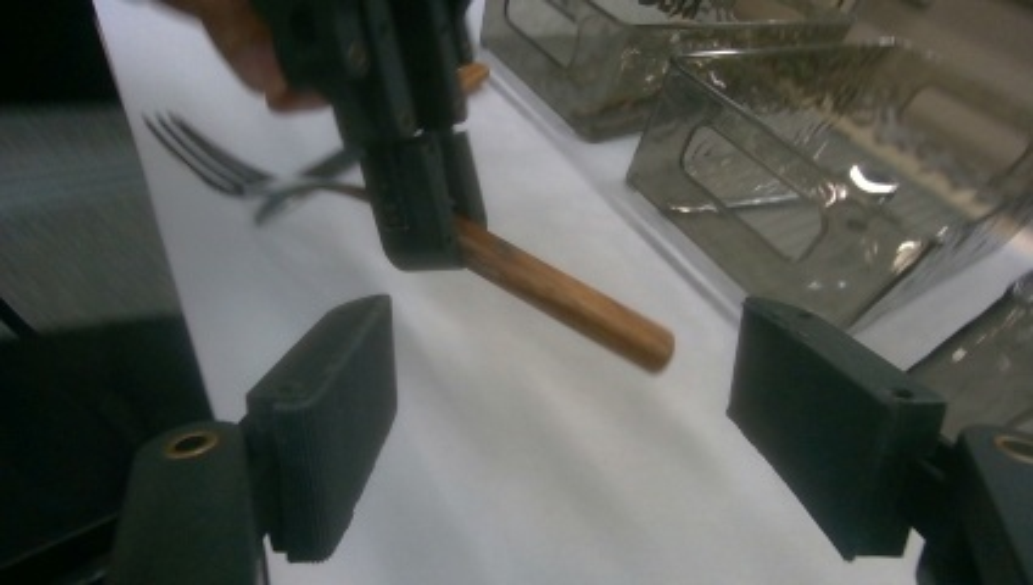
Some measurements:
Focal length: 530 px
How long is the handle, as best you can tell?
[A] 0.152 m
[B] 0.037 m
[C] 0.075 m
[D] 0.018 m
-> C
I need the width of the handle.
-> 0.013 m
